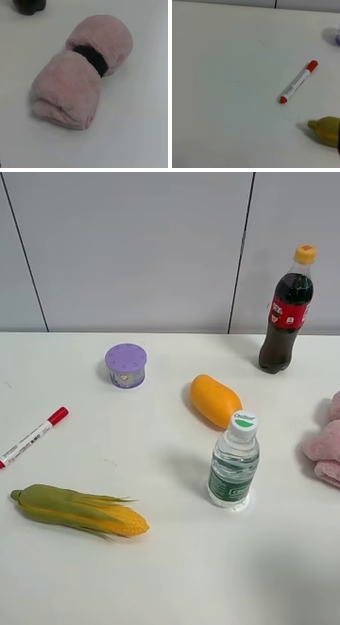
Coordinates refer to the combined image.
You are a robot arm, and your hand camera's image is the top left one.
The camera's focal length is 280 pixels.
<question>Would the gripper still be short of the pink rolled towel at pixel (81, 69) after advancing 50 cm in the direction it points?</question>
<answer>no</answer>
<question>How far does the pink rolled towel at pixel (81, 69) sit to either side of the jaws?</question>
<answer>1.8 in left</answer>
